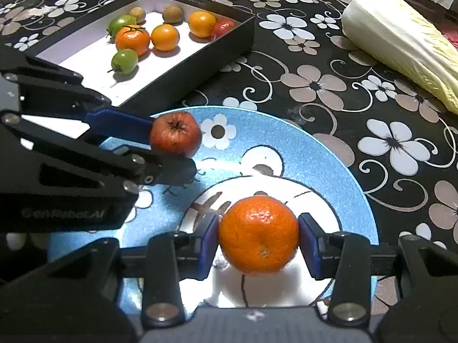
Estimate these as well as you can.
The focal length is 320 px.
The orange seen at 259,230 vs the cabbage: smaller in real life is the orange.
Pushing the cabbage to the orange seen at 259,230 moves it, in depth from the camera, closer
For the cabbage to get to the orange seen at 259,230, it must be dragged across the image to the left.
